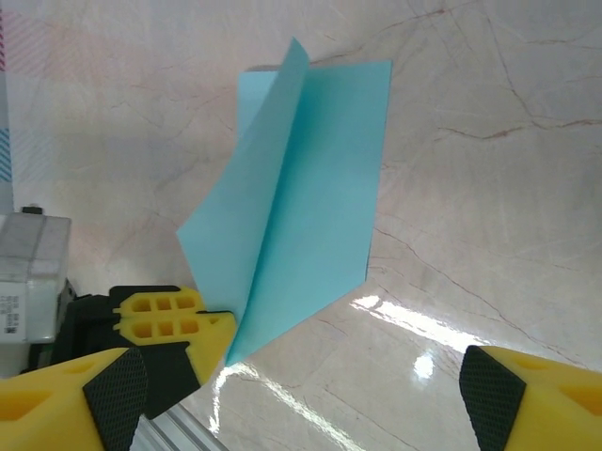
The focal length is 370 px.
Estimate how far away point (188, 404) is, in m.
0.296
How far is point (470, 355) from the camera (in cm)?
8.8
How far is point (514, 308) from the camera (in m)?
0.137
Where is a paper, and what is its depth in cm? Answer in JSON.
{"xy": [314, 213], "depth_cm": 19.3}
